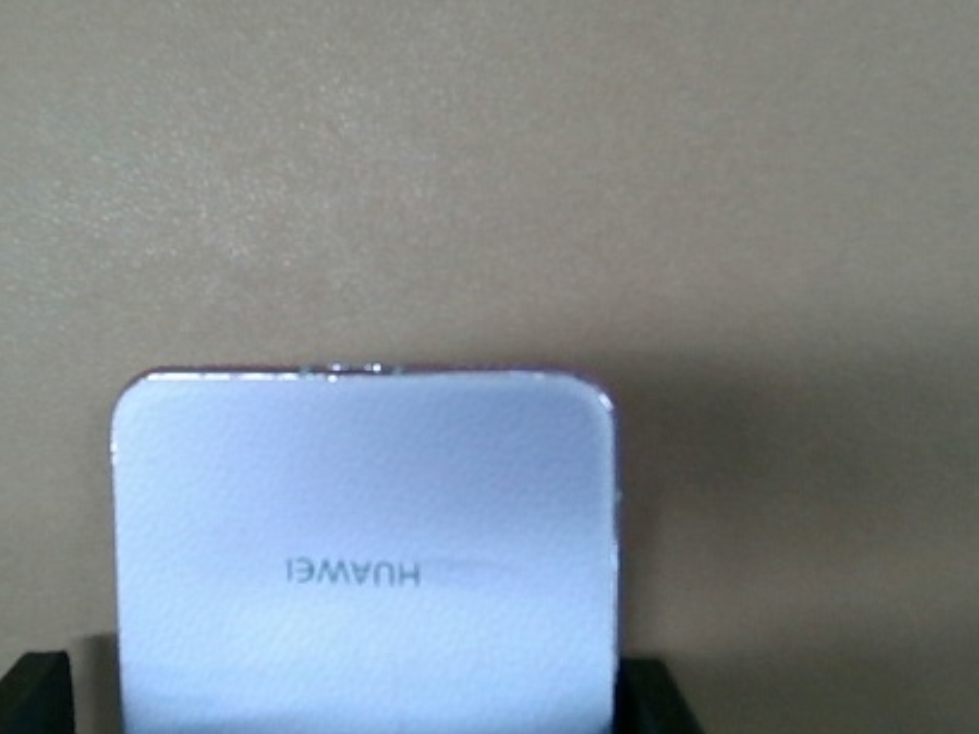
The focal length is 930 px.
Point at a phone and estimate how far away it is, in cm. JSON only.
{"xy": [365, 641], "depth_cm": 13.3}
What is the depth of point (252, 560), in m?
0.13
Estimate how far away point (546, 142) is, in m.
0.15
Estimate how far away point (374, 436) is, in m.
0.13
